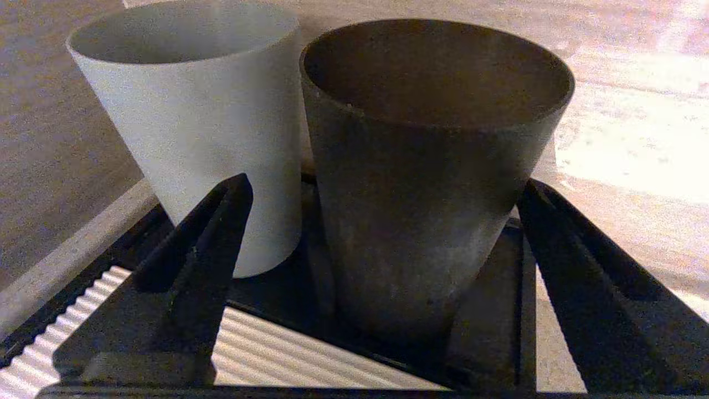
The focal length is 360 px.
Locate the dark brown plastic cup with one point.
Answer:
(432, 183)

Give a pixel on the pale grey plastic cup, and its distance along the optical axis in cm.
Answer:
[194,122], 11.2 cm

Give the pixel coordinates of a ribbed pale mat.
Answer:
(266, 349)

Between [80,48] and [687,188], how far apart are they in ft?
0.913

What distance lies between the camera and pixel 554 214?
100mm

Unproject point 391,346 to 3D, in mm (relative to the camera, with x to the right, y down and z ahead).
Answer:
(15, 61, 157)

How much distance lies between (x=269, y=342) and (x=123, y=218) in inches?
6.10

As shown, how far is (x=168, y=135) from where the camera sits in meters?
0.113

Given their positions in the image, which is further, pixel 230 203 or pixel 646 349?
pixel 230 203

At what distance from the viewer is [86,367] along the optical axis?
0.197ft

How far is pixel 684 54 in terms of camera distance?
15.6 centimetres

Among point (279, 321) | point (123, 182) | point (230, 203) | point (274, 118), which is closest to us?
point (230, 203)

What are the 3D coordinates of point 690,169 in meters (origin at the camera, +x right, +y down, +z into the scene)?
(0.171, -0.018, 0.184)

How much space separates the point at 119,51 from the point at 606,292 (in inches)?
6.61

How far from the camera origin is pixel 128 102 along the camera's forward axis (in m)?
0.105

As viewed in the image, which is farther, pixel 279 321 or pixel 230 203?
pixel 279 321

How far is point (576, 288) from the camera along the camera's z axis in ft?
0.284

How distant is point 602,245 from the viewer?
90mm

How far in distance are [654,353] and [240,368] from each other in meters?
0.139

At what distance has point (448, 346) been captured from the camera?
16.0 cm
